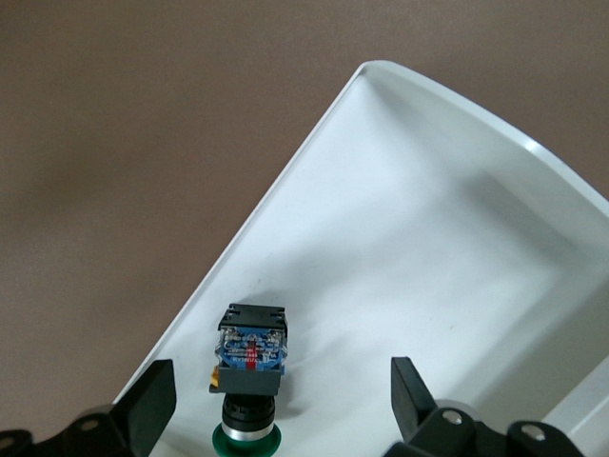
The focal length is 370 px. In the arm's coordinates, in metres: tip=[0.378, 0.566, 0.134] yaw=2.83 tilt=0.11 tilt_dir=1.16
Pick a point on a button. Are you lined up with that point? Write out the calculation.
Button: at (249, 347)
Spot straight below the gripper: (286, 326)
Error right in the picture ≈ -0.020 m
Error up in the picture ≈ -0.007 m
Picture right, in the arm's axes = (cos(yaw), sin(yaw)) = (cos(2.83), sin(2.83)) = (-0.952, 0.307)
Picture up, in the arm's axes = (-sin(yaw), cos(yaw)) = (-0.307, -0.952)
Move = error right × picture right + error up × picture up = -0.020 × (-0.952, 0.307) + (-0.007) × (-0.307, -0.952) = (0.021, 0.001) m
Target = tip + move = (0.378, 0.566) + (0.021, 0.001) = (0.399, 0.567) m
Distance to move = √(0.021² + 0.001²) = 0.021 m
Lined up (within 0.02 m)? 0.021 ≥ 0.02, so no
